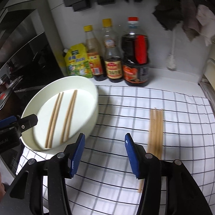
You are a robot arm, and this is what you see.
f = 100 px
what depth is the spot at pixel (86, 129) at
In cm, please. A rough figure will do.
23 cm.
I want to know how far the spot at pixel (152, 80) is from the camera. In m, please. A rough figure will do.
0.40 m.
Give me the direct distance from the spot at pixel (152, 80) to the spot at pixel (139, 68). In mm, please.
118 mm.
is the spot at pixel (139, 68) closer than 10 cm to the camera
No.
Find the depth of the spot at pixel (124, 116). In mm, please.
302 mm.
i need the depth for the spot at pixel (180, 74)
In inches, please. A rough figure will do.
14 in.
